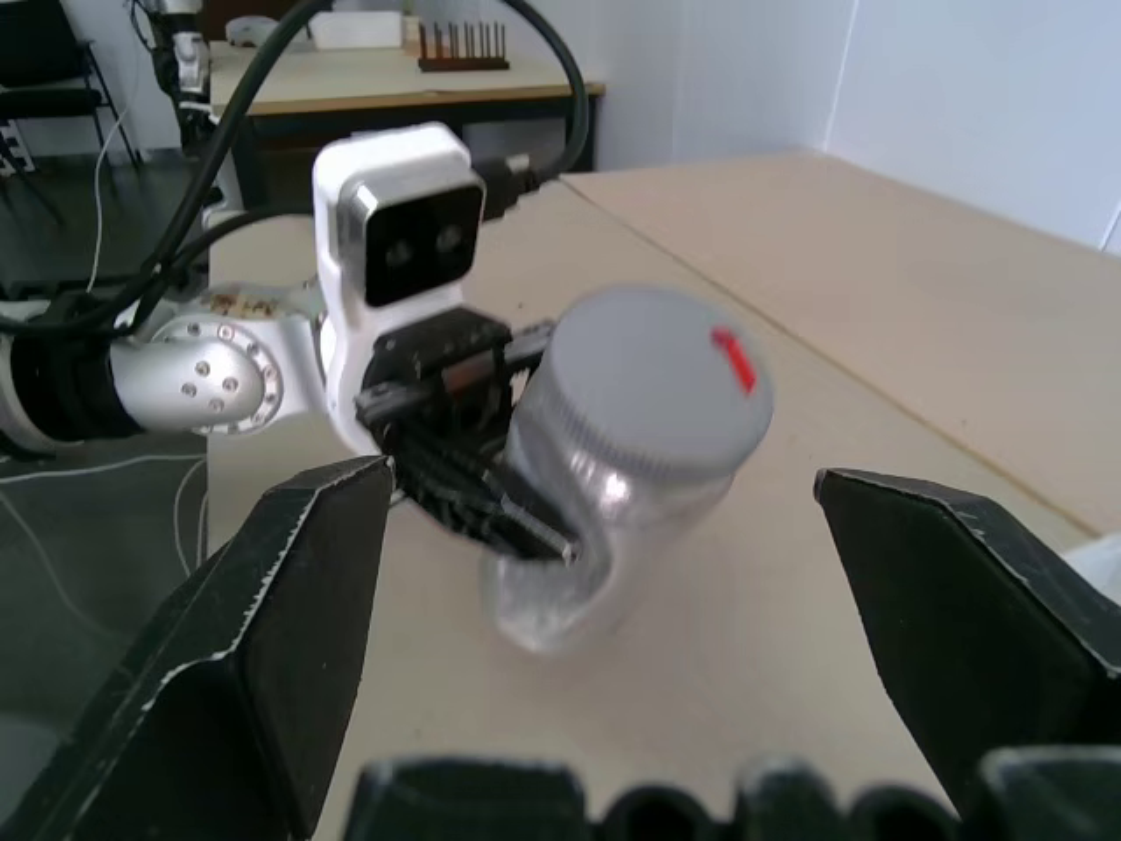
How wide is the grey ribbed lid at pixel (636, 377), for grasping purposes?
approx. 5.3 cm
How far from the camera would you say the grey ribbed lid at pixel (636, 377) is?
approx. 15.9 cm
